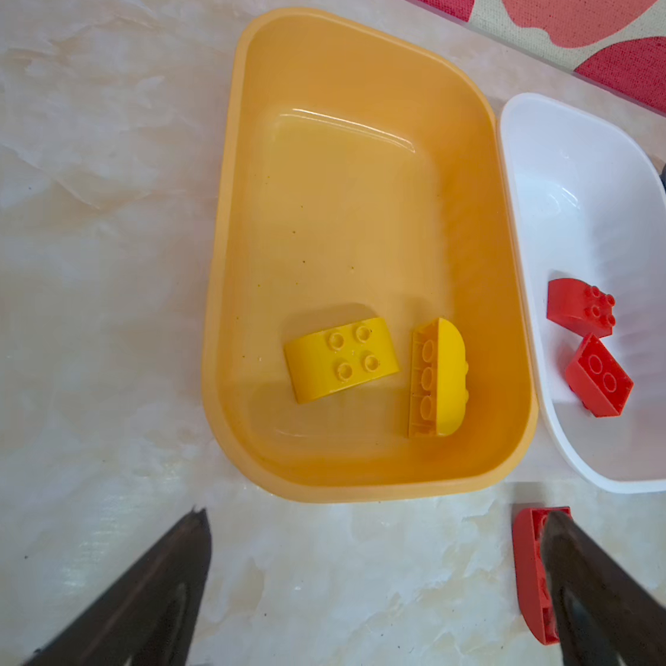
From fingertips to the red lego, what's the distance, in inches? About 8 inches.
